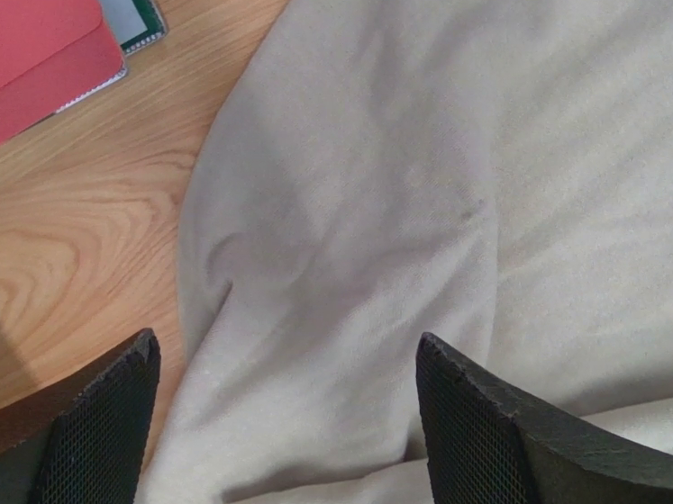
<question>Find the distance between the cloth at (516, 146) and the camera. (Unit: mm) Digits only.</question>
<answer>203</answer>
<question>Tell me if point (423, 268) is beyond 100 mm from the camera. (Y/N)</question>
<answer>Y</answer>
<question>camera to point (447, 125) distance pls
(Unit: mm) Digits only.</question>
<answer>201</answer>
